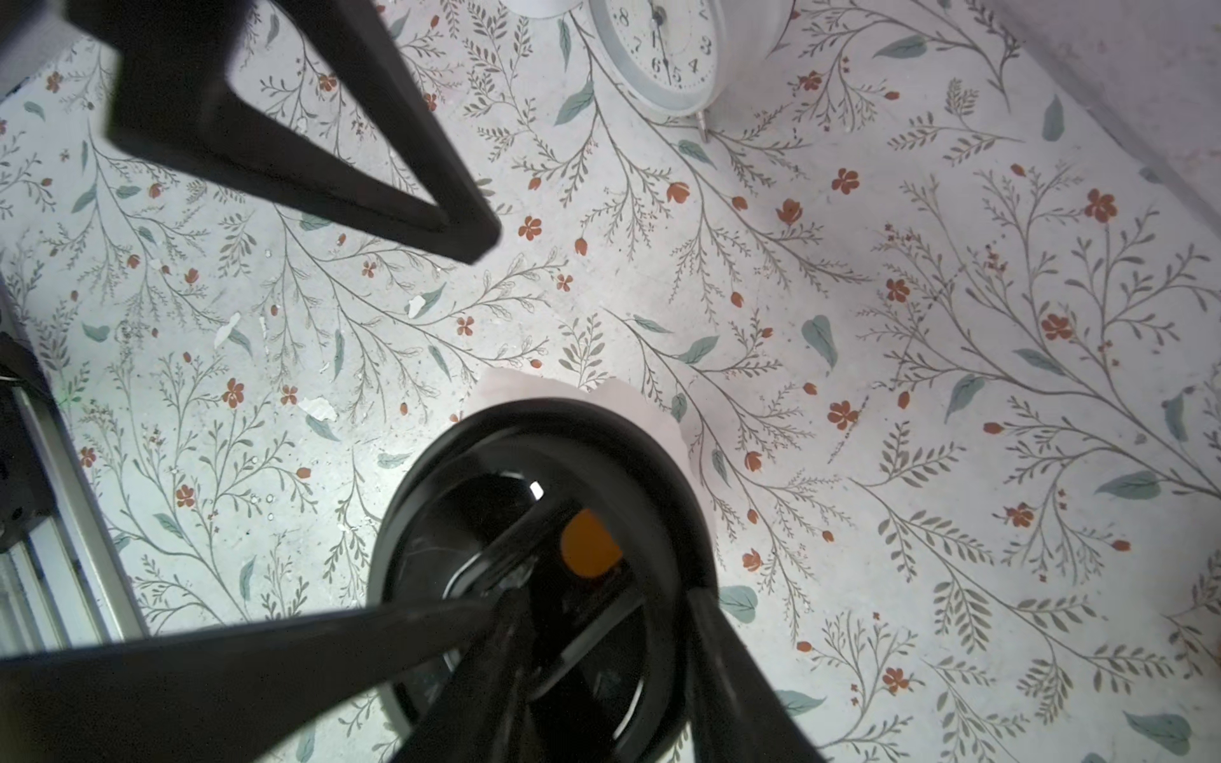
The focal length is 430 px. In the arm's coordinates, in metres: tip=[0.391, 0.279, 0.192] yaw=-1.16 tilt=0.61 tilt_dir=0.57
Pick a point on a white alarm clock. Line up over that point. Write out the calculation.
White alarm clock: at (680, 49)
Going straight down, the gripper lands at: (638, 498)
Offset right in the picture ≈ 0.028 m
Offset up in the picture ≈ 0.246 m
Picture right, in the arm's axes = (cos(yaw), sin(yaw)) = (cos(-1.16), sin(-1.16)) = (0.399, -0.917)
Picture up, in the arm's axes = (-sin(yaw), cos(yaw)) = (0.917, 0.399)
Move = offset right * picture right + offset up * picture up = 0.028 * (0.399, -0.917) + 0.246 * (0.917, 0.399) = (0.237, 0.072) m
Goal = tip + move = (0.391, 0.279) + (0.237, 0.072) = (0.628, 0.351) m
Length of the move = sqrt(0.237^2 + 0.072^2) = 0.248 m
Already lined up (within 0.02 m)? 0.248 >= 0.02, so no
